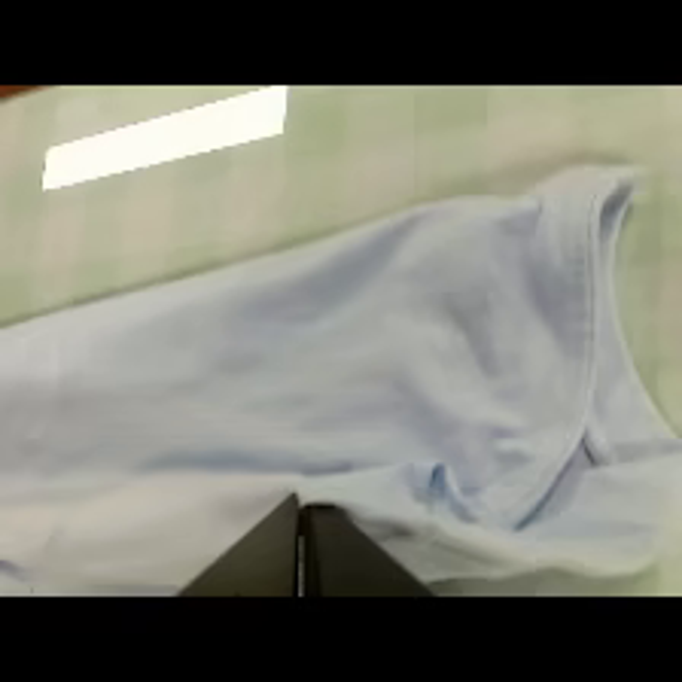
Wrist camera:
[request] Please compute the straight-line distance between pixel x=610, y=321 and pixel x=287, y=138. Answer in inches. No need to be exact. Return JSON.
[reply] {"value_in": 8}
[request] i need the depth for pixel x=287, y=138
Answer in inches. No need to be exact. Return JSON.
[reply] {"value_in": 16}
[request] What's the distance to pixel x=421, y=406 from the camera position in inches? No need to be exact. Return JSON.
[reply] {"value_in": 13}
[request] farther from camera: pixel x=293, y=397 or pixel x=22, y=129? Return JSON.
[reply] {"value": "pixel x=22, y=129"}
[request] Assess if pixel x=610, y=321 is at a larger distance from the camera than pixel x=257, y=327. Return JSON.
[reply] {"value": false}
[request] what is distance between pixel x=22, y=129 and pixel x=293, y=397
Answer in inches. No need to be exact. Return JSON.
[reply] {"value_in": 14}
